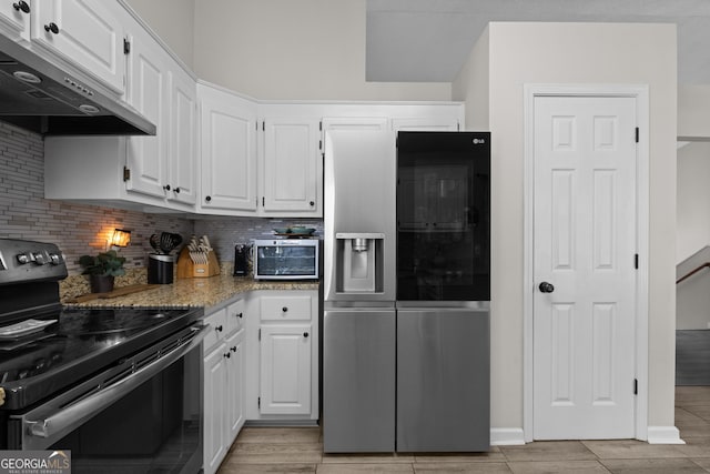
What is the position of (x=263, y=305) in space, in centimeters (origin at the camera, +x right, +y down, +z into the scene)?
(-60, 45, 276)

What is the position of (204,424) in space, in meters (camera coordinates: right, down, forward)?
(-0.69, 0.86, 1.94)

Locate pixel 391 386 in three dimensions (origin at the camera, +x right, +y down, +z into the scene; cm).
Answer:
(21, 86, 243)

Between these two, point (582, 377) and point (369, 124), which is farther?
point (369, 124)

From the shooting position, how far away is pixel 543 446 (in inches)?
99.9

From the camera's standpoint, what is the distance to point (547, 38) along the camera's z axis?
2.62 m

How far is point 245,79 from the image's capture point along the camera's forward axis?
11.6 ft

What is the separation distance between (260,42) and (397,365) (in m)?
2.84

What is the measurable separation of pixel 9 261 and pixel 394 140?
186cm

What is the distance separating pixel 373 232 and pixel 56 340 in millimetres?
1578

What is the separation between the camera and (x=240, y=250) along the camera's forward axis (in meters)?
3.37

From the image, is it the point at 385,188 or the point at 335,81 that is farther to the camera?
the point at 335,81

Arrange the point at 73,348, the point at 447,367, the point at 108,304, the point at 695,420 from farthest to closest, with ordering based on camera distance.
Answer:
1. the point at 695,420
2. the point at 447,367
3. the point at 108,304
4. the point at 73,348

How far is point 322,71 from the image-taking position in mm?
3570

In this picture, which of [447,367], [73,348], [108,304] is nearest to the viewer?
[73,348]

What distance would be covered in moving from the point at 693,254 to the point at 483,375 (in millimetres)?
5798

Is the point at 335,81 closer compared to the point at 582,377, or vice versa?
the point at 582,377

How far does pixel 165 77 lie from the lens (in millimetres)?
2359

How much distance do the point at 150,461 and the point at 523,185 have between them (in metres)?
2.36

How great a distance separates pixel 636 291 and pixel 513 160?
112 cm

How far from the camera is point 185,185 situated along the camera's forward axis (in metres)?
2.67

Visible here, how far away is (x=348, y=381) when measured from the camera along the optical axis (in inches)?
95.7

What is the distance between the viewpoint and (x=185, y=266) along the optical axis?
10.5ft
